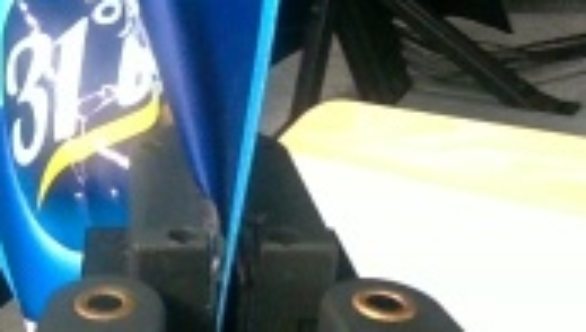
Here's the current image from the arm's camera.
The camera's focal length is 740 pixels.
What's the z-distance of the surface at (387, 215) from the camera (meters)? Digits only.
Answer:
0.432
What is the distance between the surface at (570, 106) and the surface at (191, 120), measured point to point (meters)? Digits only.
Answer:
1.407
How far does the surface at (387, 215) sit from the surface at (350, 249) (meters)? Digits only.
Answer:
0.030
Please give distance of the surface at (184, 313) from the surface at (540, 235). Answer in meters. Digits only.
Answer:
0.333
